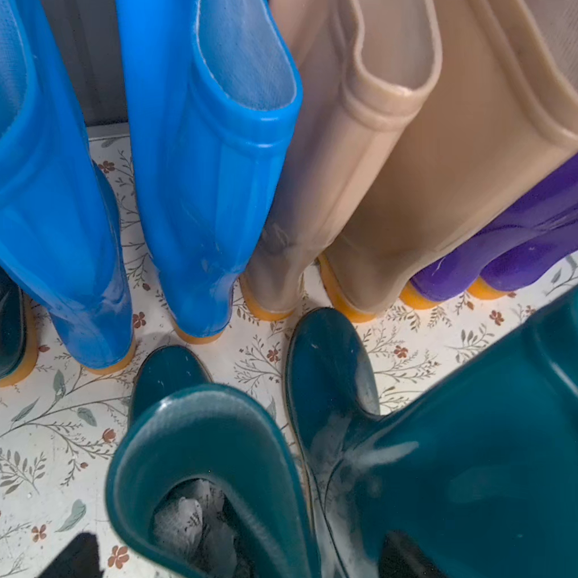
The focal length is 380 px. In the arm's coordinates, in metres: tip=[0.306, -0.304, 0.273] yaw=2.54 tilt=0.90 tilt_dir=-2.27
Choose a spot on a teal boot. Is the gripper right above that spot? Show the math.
Teal boot: pixel (564, 474)
Where the gripper would land: (201, 527)
Error right in the picture ≈ 0.102 m
Error up in the picture ≈ 0.017 m
Picture right, in the arm's axes = (cos(yaw), sin(yaw)) = (cos(2.54), sin(2.54)) = (-0.824, 0.566)
Picture up, in the arm's axes = (-sin(yaw), cos(yaw)) = (-0.566, -0.824)
Move = error right * picture right + error up * picture up = 0.102 * (-0.824, 0.566) + 0.017 * (-0.566, -0.824) = (-0.094, 0.044) m
Target = tip + move = (0.306, -0.304) + (-0.094, 0.044) = (0.212, -0.260) m
Distance to move = sqrt((-0.094)^2 + 0.044^2) = 0.104 m
Lined up (within 0.02 m)? 0.104 >= 0.02, so no
